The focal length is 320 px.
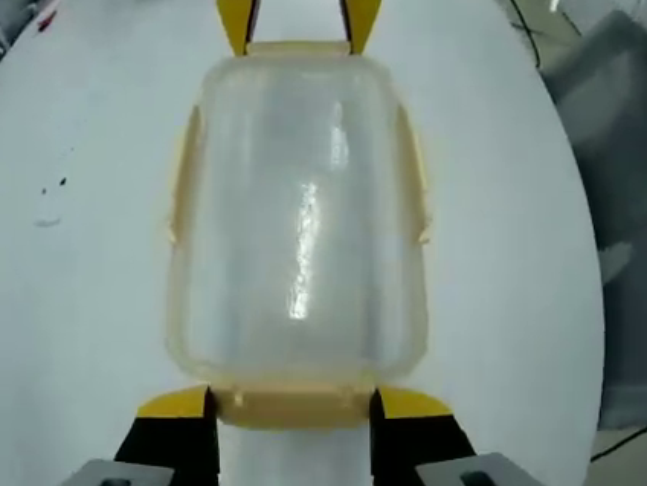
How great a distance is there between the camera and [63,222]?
267 millimetres

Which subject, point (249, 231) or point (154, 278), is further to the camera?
point (154, 278)

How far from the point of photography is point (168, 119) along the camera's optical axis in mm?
303

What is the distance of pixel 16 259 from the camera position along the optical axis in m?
0.253

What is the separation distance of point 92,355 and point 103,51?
46.2 centimetres

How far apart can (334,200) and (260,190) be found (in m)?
0.050

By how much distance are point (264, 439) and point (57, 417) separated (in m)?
0.217

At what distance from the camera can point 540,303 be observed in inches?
9.31

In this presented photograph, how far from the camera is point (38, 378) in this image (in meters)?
0.213

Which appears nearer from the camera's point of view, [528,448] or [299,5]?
[528,448]

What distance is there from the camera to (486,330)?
0.232 metres

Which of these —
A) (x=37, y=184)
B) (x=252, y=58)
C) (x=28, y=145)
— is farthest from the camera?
(x=28, y=145)

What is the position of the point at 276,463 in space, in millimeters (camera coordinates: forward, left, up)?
(201, 31, -166)

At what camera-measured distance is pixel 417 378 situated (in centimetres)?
22.2

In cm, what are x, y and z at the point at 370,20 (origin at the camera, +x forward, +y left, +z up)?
(15.5, -3.0, 12.8)

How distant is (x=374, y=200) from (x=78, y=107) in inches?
16.34

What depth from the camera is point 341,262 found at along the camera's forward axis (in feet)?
0.655

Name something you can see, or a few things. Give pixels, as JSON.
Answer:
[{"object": "clear plastic food container", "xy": [298, 228]}]
